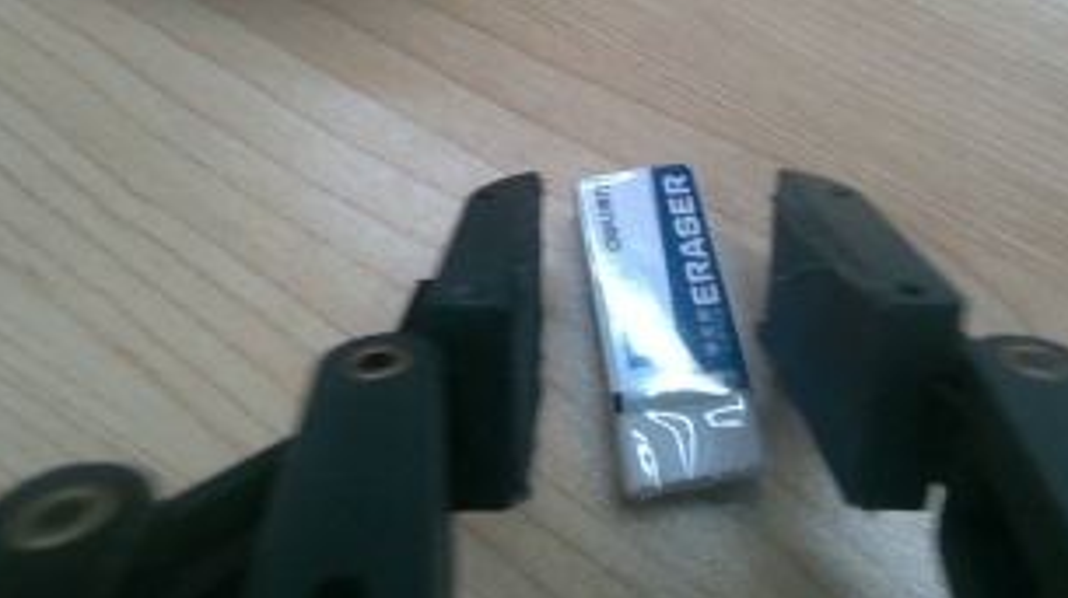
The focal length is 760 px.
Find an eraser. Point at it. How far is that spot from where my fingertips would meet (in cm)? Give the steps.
Where the fingertips would meet: at (653, 249), depth: about 11.2 cm
Eraser: at (674, 358), depth: about 9.6 cm
Forward = object depth - fingertip depth = 9.6 - 11.2 = -1.6 cm
Right of the fingertips: about 0.1 cm
Down from the fingertips: about 1.3 cm
Total distance = sqrt(forward^2 + right^2 + down^2) = sqrt((-1.6)^2 + 0.1^2 + 1.3^2) = 2.1 cm
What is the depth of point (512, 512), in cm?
9.8
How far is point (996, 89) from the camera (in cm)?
12.9
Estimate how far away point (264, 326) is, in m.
0.111
